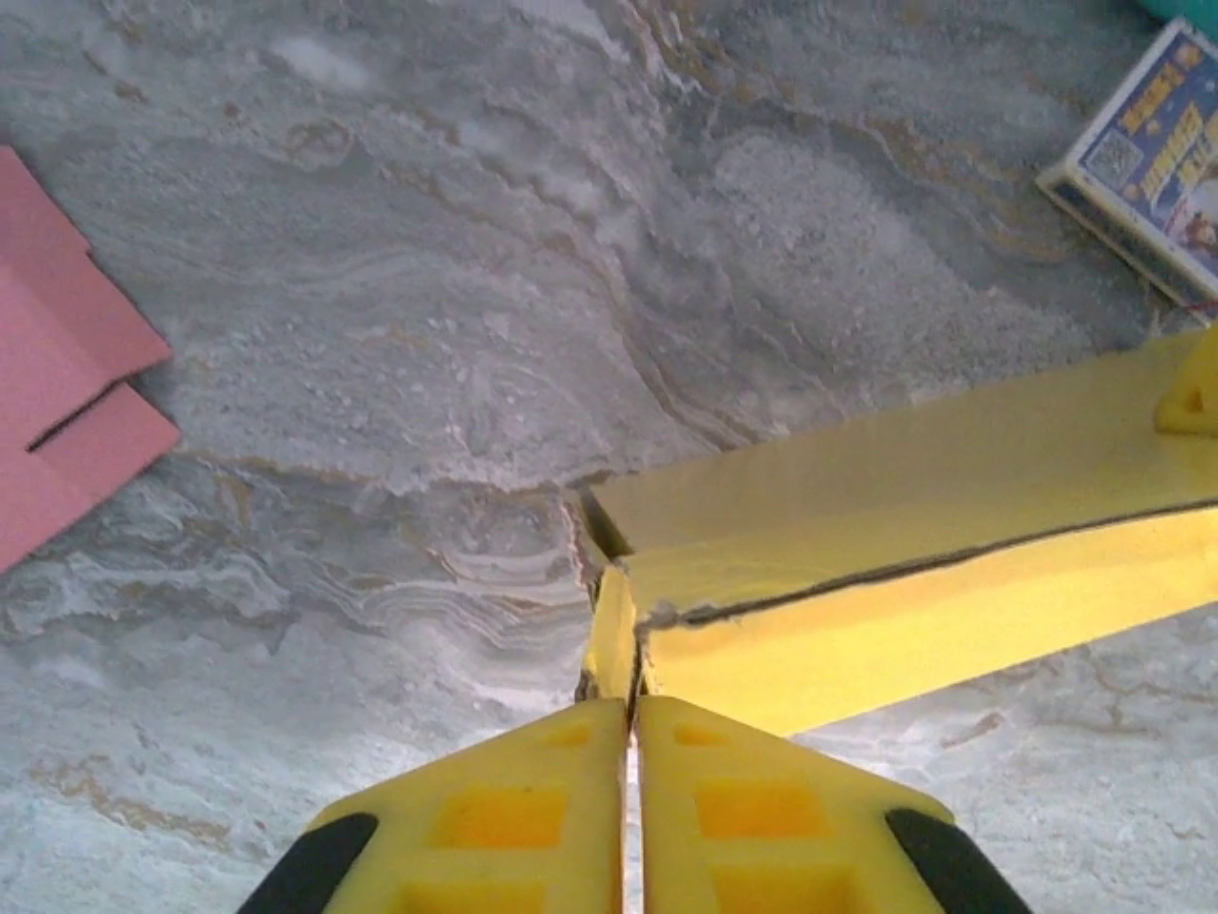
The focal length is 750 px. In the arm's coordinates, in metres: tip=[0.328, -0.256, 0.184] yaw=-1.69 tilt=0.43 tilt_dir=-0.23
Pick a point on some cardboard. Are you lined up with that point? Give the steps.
Cardboard: pixel (78, 433)
Going straight down, the gripper lands at: (605, 548)
Error right in the picture: about -0.169 m
Error up in the picture: about 0.041 m
Picture right, in the arm's axes = (cos(yaw), sin(yaw)) = (cos(-1.69), sin(-1.69)) = (-0.119, -0.993)
Picture up, in the arm's axes = (-sin(yaw), cos(yaw)) = (0.993, -0.119)
Move = error right * picture right + error up * picture up = -0.169 * (-0.119, -0.993) + 0.041 * (0.993, -0.119) = (0.061, 0.163) m
Goal = tip + move = (0.328, -0.256) + (0.061, 0.163) = (0.389, -0.093) m
Length of the move = sqrt(0.061^2 + 0.163^2) = 0.174 m
Lined up (within 0.02 m)? 0.174 >= 0.02, so no
